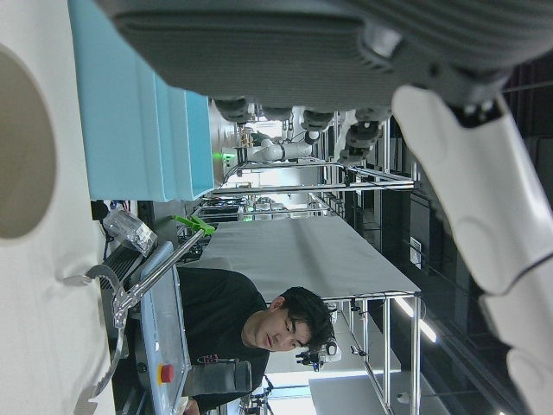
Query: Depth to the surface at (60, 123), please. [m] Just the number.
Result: 0.410
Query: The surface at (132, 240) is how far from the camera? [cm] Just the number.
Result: 71.9
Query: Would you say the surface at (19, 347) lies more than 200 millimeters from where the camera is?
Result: yes
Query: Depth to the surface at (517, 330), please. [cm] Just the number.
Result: 8.2
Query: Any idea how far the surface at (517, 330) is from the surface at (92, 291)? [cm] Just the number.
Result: 46.6
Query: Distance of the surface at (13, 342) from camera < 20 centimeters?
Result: no
